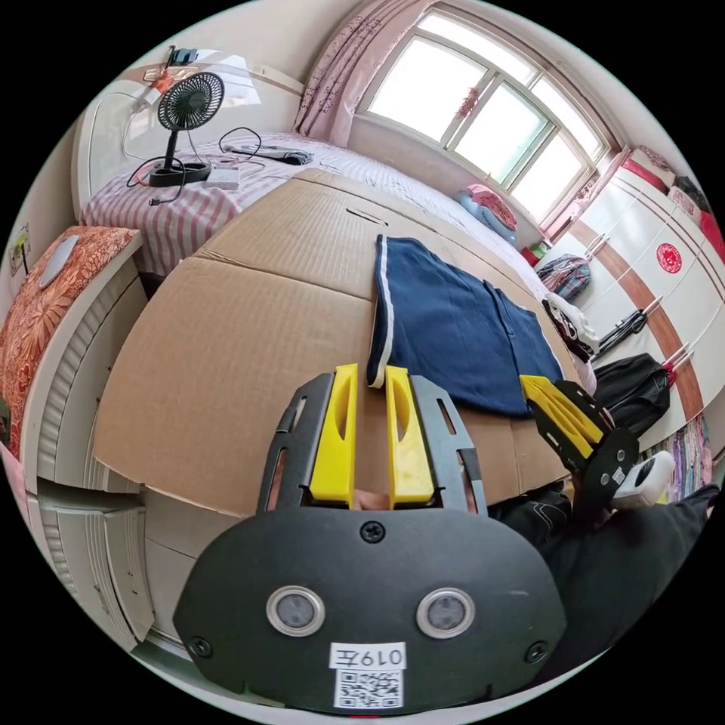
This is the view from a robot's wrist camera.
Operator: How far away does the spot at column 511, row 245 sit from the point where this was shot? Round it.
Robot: Maybe 115 in.
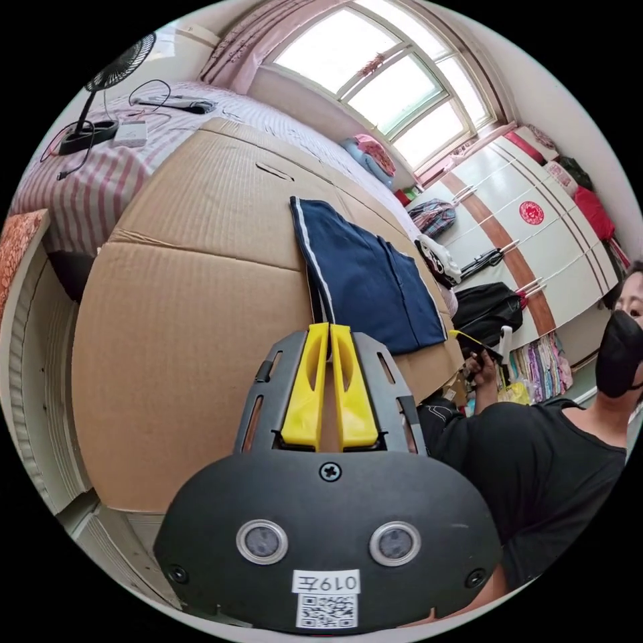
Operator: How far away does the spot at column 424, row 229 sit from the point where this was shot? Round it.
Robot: Maybe 138 in.
